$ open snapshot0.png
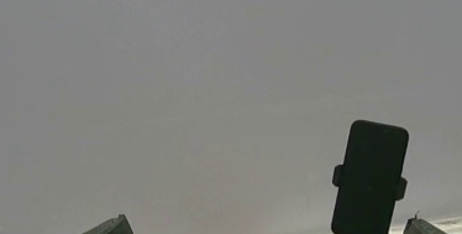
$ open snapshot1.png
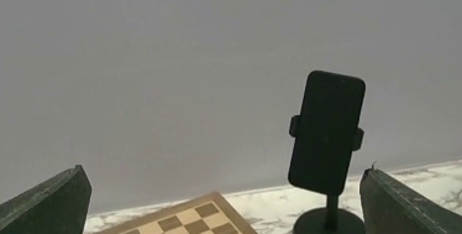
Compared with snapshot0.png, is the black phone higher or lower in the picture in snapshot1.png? higher
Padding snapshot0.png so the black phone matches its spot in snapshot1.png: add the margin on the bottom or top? bottom
